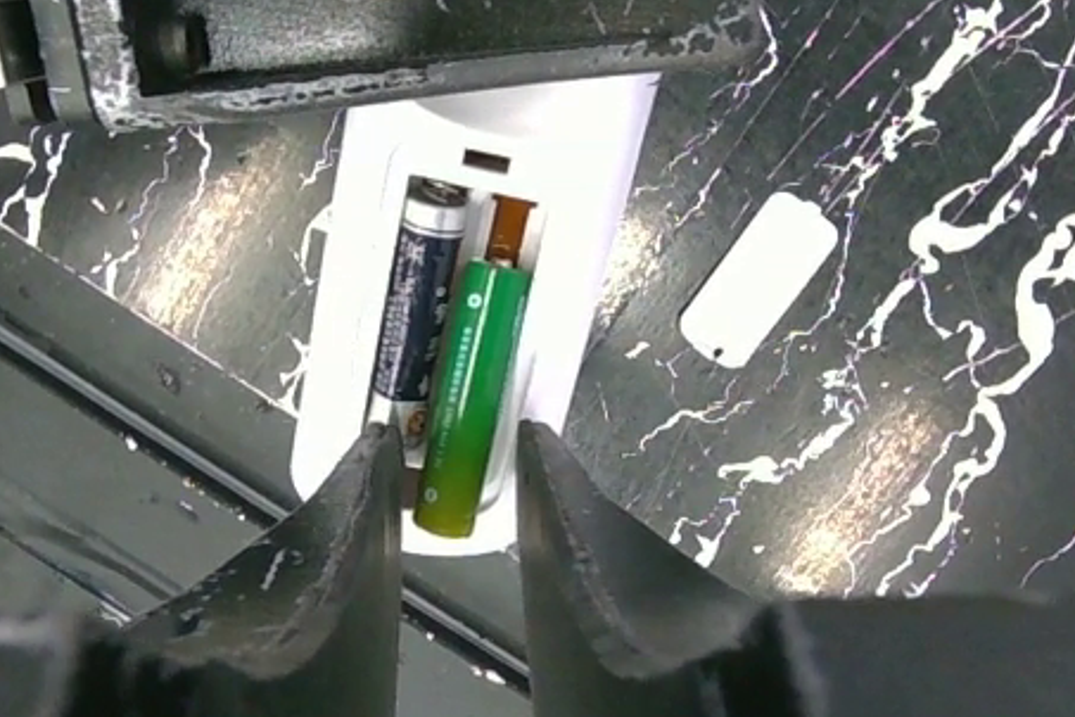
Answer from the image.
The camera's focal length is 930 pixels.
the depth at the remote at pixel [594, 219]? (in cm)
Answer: Its depth is about 14 cm.
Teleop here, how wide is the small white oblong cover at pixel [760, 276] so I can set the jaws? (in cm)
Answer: Probably around 3 cm.
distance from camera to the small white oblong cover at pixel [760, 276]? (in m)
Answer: I'd say 0.32 m.
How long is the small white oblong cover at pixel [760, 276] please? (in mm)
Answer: I'd put the small white oblong cover at pixel [760, 276] at 64 mm.
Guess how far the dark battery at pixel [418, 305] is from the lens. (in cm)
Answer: The camera is 14 cm from the dark battery at pixel [418, 305].
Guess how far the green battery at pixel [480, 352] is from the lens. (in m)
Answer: 0.14 m from the camera.
